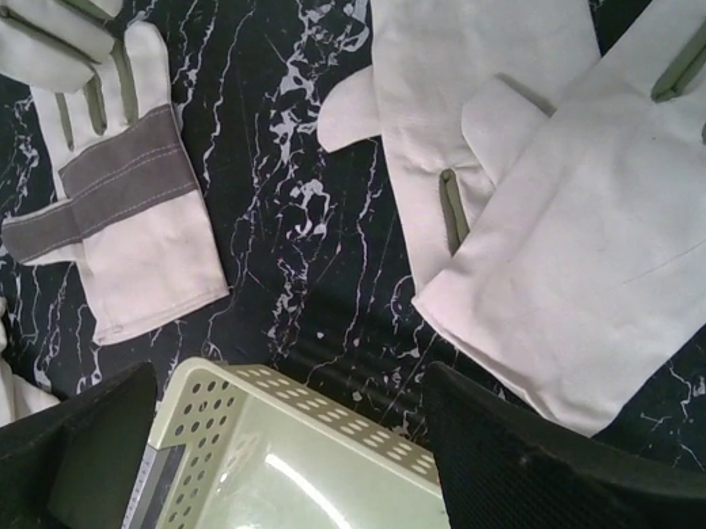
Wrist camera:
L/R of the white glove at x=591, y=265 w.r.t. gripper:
right
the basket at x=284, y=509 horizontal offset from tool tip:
0.7 cm left
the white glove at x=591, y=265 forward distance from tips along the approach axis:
12.4 cm
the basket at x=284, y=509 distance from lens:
37.3 cm
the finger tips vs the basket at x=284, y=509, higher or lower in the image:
higher
